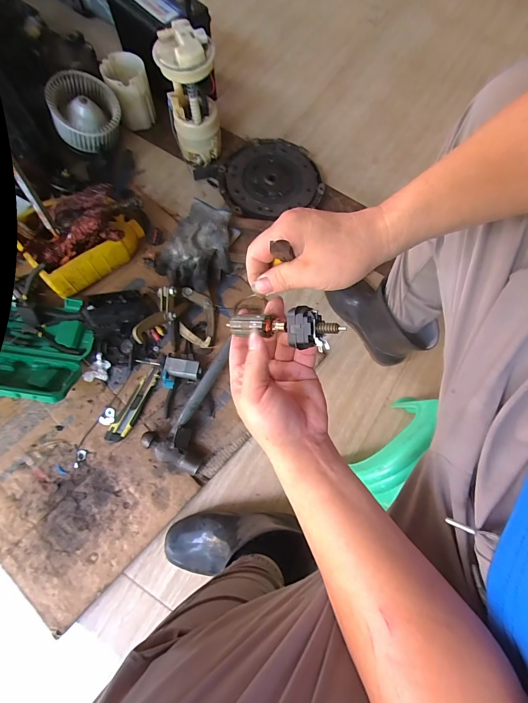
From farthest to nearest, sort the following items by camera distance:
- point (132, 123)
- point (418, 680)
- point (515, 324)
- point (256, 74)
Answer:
point (256, 74) → point (132, 123) → point (515, 324) → point (418, 680)

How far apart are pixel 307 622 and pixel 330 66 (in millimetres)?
1278

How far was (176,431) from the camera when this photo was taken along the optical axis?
631 mm

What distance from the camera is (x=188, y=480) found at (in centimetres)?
64.3

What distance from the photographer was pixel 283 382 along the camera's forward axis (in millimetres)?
326

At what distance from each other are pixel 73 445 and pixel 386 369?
0.66m

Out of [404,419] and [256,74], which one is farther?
[256,74]

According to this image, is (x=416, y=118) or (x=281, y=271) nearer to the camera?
(x=281, y=271)

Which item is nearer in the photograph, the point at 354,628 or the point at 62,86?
the point at 354,628

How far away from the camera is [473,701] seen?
198mm

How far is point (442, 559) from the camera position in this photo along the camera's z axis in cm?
29.4

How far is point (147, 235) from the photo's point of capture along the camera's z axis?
790mm

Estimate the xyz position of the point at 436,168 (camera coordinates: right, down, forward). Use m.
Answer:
(0.132, -0.139, 0.255)

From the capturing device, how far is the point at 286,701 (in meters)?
0.21

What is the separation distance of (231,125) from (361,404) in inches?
33.04

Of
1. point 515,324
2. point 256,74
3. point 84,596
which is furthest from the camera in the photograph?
point 256,74

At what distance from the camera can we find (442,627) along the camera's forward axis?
0.717 feet

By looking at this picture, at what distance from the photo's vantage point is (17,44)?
2.543 feet

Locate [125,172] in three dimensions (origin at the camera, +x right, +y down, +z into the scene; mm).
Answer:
(-350, -453, 849)

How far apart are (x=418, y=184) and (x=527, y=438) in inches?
9.51

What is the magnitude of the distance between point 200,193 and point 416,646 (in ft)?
3.00

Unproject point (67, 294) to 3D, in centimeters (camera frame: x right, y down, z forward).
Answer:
(-41.0, -11.9, 69.9)

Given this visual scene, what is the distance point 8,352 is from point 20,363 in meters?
0.04
